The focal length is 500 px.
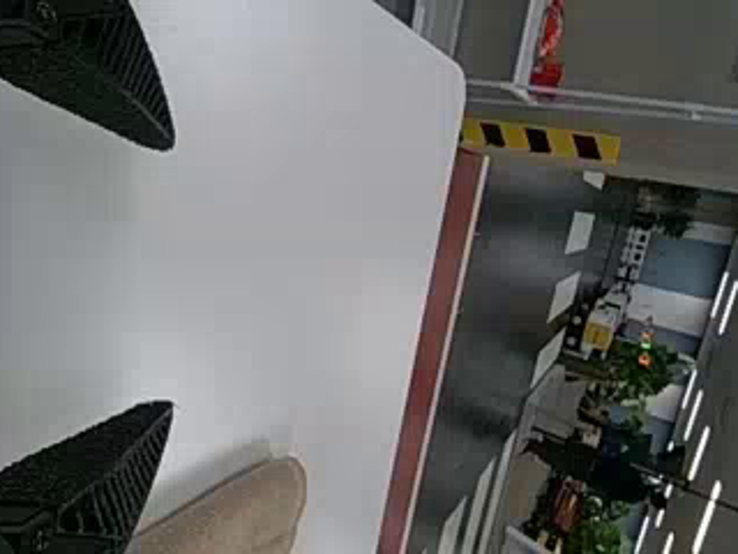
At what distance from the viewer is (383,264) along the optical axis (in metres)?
0.48

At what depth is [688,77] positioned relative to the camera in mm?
1724

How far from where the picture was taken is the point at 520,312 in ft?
15.83

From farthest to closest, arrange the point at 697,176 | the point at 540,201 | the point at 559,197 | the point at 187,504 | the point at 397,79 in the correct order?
the point at 559,197, the point at 540,201, the point at 697,176, the point at 397,79, the point at 187,504

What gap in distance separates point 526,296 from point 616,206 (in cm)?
553.3

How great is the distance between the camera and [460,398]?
3803 mm

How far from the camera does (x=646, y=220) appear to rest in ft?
38.53

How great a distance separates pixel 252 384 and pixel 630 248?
1303.4 cm

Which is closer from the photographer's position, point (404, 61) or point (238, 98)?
point (238, 98)

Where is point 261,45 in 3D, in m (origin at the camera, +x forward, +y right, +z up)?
(0.284, -0.061, 0.133)

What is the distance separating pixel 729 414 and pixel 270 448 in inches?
380.78

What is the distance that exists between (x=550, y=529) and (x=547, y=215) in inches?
274.73

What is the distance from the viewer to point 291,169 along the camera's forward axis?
0.33 meters

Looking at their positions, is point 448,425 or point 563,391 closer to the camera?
point 448,425

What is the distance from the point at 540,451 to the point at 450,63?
23.095ft

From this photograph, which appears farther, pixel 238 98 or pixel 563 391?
pixel 563 391

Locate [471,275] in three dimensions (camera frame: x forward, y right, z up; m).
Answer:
(3.326, 0.684, 0.008)

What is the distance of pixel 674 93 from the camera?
1.76m

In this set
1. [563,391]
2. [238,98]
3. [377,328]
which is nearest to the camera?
[238,98]

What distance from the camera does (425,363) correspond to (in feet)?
9.94

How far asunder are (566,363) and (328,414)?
28.073ft

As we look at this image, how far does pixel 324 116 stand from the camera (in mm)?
345

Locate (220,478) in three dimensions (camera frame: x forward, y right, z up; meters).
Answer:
(0.349, -0.104, -0.141)
